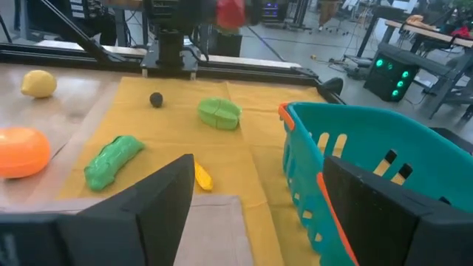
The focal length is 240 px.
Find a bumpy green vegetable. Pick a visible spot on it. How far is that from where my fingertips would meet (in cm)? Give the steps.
Where the fingertips would meet: at (259, 172), depth ≈ 10.9 cm
Bumpy green vegetable: at (119, 151), depth ≈ 28.3 cm
Ahead = object depth - fingertip depth = 28.3 - 10.9 = 17.4 cm
Right of the fingertips ≈ -14.8 cm
Down from the fingertips ≈ 0.6 cm
Distance = √(ahead² + right² + down²) = √(17.4² + (-14.8)² + 0.6²) = 22.9 cm
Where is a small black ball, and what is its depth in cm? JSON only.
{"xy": [157, 97], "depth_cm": 41.9}
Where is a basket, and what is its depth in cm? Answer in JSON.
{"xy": [380, 133], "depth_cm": 31.4}
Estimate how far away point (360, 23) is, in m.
4.362
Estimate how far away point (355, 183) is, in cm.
8.3
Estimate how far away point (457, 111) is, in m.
3.018
